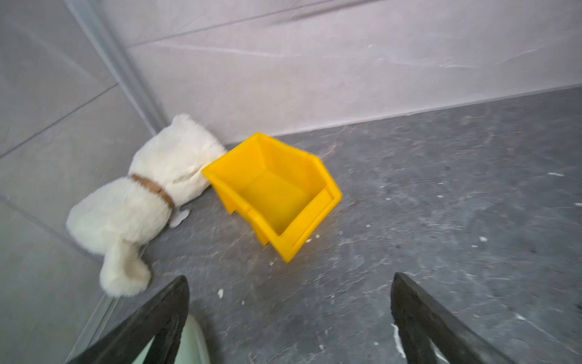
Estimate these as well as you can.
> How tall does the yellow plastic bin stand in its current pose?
7.8 cm
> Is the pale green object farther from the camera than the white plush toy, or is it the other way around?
the white plush toy
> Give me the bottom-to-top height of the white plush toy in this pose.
11.3 cm
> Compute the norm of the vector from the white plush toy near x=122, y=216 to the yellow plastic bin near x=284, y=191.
23.8 cm
